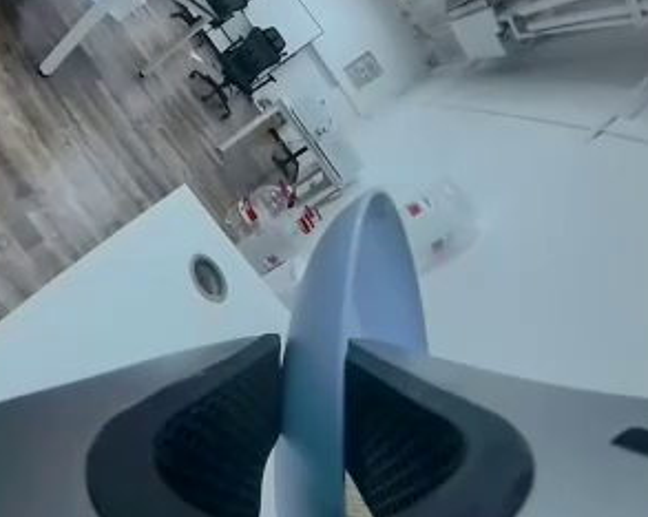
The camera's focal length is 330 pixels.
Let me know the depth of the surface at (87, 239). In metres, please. Maybe 1.12 meters.
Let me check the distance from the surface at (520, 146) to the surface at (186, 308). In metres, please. I get 2.14 meters.
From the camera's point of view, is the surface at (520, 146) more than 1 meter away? Yes.
